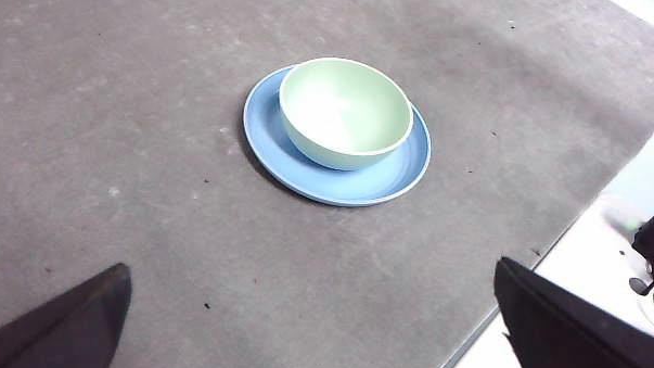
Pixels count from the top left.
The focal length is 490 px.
Prompt: Do I correct left or right to get aligned with the blue plate seen at <265, 132>?
Response: Left.

Prompt: What is the depth gap between the gripper fingertips and the blue plate seen at <265, 132>, along the approach direction only?
Response: 14.9 inches.

